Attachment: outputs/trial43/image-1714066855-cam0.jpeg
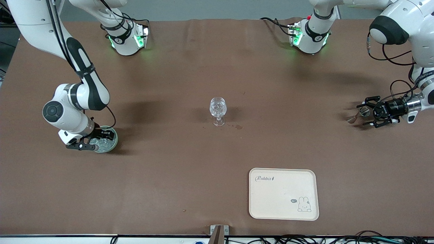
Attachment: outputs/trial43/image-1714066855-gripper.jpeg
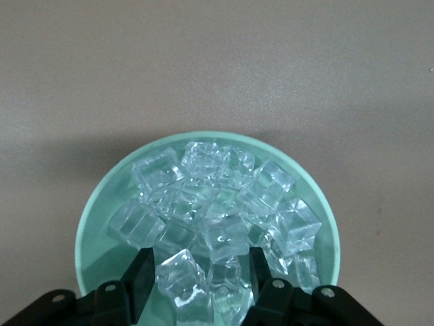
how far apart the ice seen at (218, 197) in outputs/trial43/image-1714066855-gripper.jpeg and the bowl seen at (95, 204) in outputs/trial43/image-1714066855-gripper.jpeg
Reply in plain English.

The distance from the ice seen at (218, 197) in outputs/trial43/image-1714066855-gripper.jpeg to the bowl seen at (95, 204) in outputs/trial43/image-1714066855-gripper.jpeg is 6.9 centimeters.

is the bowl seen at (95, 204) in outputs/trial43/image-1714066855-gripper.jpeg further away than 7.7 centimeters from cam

yes

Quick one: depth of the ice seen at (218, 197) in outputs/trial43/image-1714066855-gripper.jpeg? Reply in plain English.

The ice seen at (218, 197) in outputs/trial43/image-1714066855-gripper.jpeg is at a depth of 16.2 centimeters.

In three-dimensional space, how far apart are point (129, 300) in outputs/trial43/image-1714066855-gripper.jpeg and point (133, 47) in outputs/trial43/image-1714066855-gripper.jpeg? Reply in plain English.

Point (129, 300) in outputs/trial43/image-1714066855-gripper.jpeg and point (133, 47) in outputs/trial43/image-1714066855-gripper.jpeg are 14.4 centimeters apart.

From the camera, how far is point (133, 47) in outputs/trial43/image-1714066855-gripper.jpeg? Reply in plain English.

Point (133, 47) in outputs/trial43/image-1714066855-gripper.jpeg has a depth from the camera of 16.5 centimeters.

